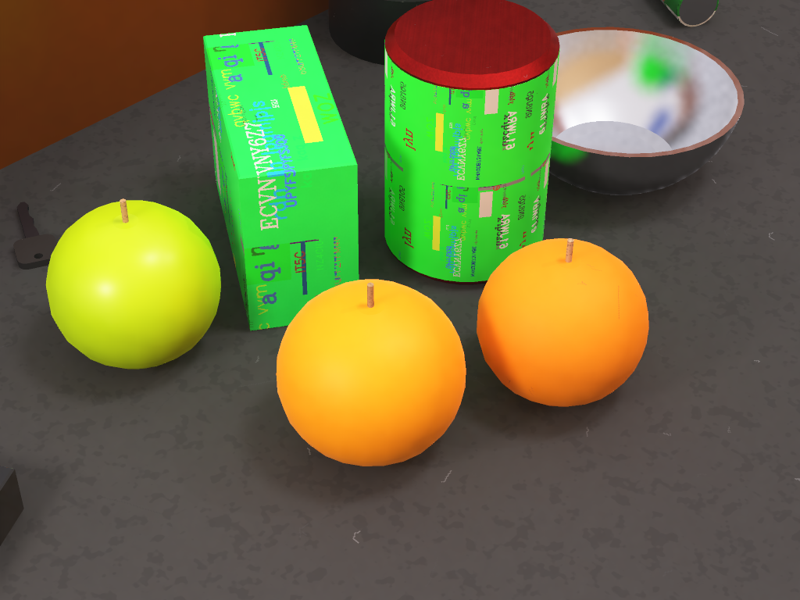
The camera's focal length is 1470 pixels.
1. What depth would a depth sensor at the camera report for the bowl at column 637, row 109? Answer in a sentence.
Relative to the camera, the bowl at column 637, row 109 sits at a depth of 76.1cm.
2. What depth would a depth sensor at the camera report for the box at column 281, row 170? Answer in a sentence.
Relative to the camera, the box at column 281, row 170 sits at a depth of 59.2cm.
3. What depth would a depth sensor at the camera report for the can at column 467, row 135? Answer in a sentence.
Relative to the camera, the can at column 467, row 135 sits at a depth of 61.0cm.
